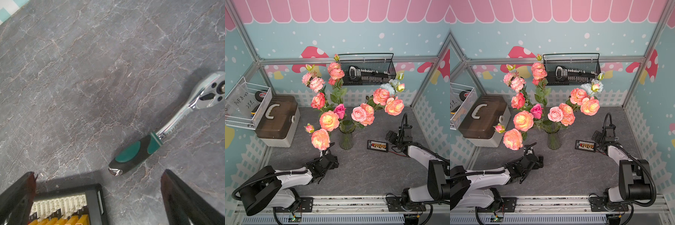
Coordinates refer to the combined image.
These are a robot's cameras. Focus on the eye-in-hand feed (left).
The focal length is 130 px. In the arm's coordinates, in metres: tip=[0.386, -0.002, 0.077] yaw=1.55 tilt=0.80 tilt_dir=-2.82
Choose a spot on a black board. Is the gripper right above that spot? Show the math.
Black board: pixel (67, 208)
Going straight down, the gripper lands at: (112, 171)
Gap right in the picture ≈ -0.054 m
Gap up in the picture ≈ -0.039 m
Picture right, in the arm's axes = (cos(yaw), sin(yaw)) = (cos(1.55), sin(1.55)) = (0.021, 1.000)
Picture up, in the arm's axes = (-sin(yaw), cos(yaw)) = (-1.000, 0.021)
Move = gap right × picture right + gap up × picture up = -0.054 × (0.021, 1.000) + (-0.039) × (-1.000, 0.021) = (0.038, -0.055) m
Target = tip + move = (0.386, -0.002) + (0.038, -0.055) = (0.424, -0.057) m
Distance to move = √(0.038² + (-0.055)²) = 0.067 m
Lined up (within 0.02 m)? 0.067 ≥ 0.02, so no
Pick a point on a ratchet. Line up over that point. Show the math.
Ratchet: pixel (171, 125)
Going straight down, the gripper lands at: (112, 171)
Gap right in the picture ≈ 0.064 m
Gap up in the picture ≈ 0.045 m
Picture right, in the arm's axes = (cos(yaw), sin(yaw)) = (cos(1.55), sin(1.55)) = (0.021, 1.000)
Picture up, in the arm's axes = (-sin(yaw), cos(yaw)) = (-1.000, 0.021)
Move = gap right × picture right + gap up × picture up = 0.064 × (0.021, 1.000) + 0.045 × (-1.000, 0.021) = (-0.044, 0.065) m
Target = tip + move = (0.386, -0.002) + (-0.044, 0.065) = (0.342, 0.063) m
Distance to move = √((-0.044)² + 0.065²) = 0.078 m
Lined up already (within 0.02 m)? 0.078 ≥ 0.02, so no
